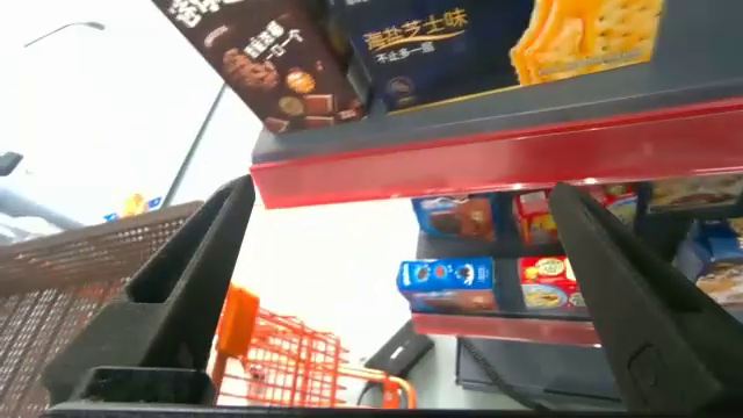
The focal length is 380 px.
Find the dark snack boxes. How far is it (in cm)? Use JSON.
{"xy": [466, 47], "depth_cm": 19.6}
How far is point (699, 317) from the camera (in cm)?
7.4
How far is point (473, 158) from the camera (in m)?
0.222
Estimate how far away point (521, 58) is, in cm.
19.8
